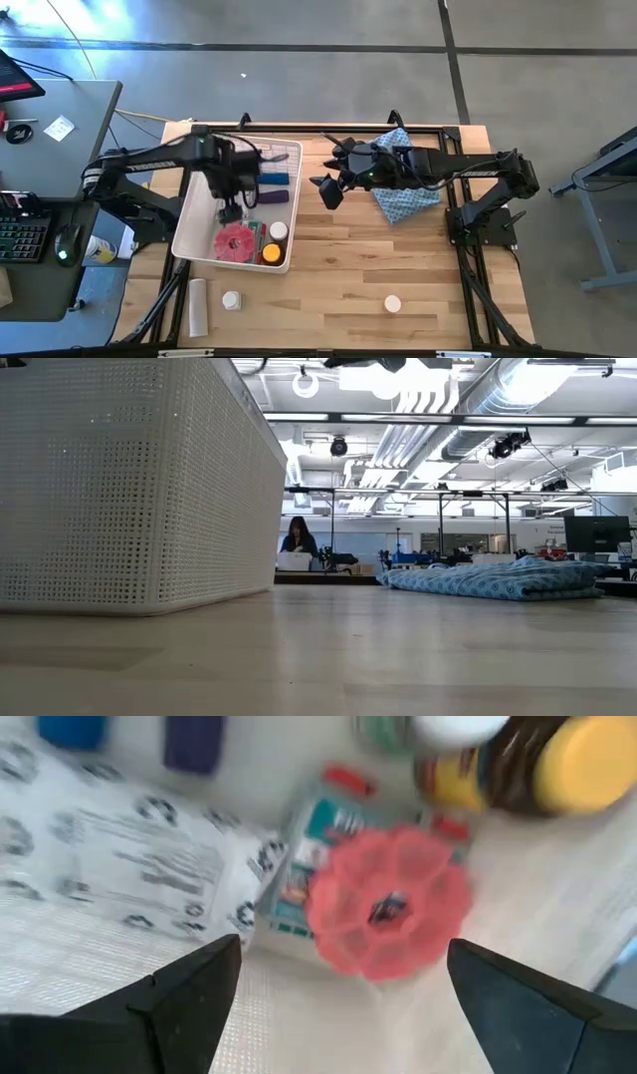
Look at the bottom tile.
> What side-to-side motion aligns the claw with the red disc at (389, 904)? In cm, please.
4.1 centimetres to the right.
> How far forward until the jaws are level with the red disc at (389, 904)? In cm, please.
12.9 centimetres.
